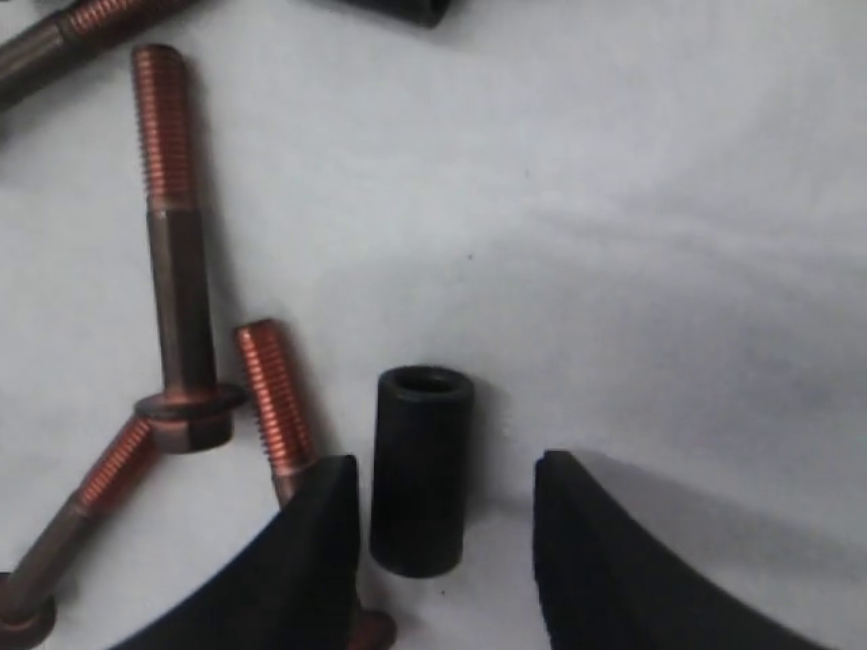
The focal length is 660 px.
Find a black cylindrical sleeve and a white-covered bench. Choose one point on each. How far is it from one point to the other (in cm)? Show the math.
Black cylindrical sleeve: pixel (421, 467), depth ~ 10.8 cm
White-covered bench: pixel (650, 205), depth ~ 10.8 cm
Offset in the image plane ~ 5.7 cm
Depth offset = 10.8 - 10.8 = 0.0 cm
Straight-line distance = sqrt(offset in the image plane**2 + depth offset**2) = sqrt(5.7**2 + 0.0**2) = 5.7 cm
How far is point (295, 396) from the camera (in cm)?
12.3
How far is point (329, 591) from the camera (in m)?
0.09
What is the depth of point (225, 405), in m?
0.12
